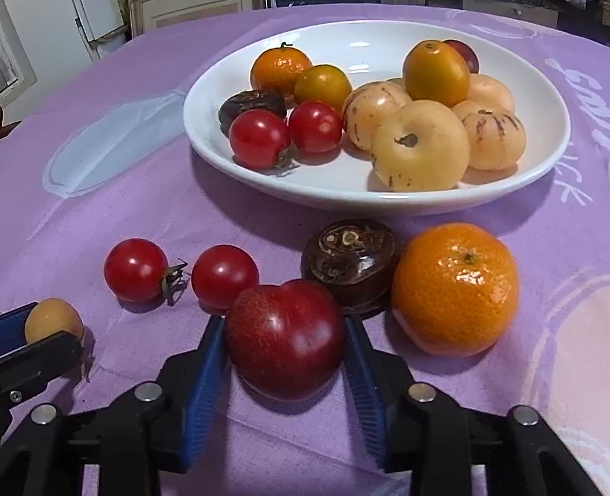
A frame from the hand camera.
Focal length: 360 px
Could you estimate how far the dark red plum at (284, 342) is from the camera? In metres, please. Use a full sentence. The depth of the dark red plum at (284, 342) is 0.102 meters.
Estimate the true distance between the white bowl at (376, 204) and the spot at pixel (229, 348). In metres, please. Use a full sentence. As the crow flies, the white bowl at (376, 204) to the spot at pixel (229, 348) is 0.074 meters.
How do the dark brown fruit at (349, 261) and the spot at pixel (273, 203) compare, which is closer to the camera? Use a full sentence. Out of the dark brown fruit at (349, 261) and the spot at pixel (273, 203), closest to the camera is the dark brown fruit at (349, 261).
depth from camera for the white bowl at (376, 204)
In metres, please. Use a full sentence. The depth of the white bowl at (376, 204) is 0.131 meters.
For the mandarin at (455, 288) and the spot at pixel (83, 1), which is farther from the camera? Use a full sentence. Between the mandarin at (455, 288) and the spot at pixel (83, 1), the one lying at greater depth is the spot at pixel (83, 1).
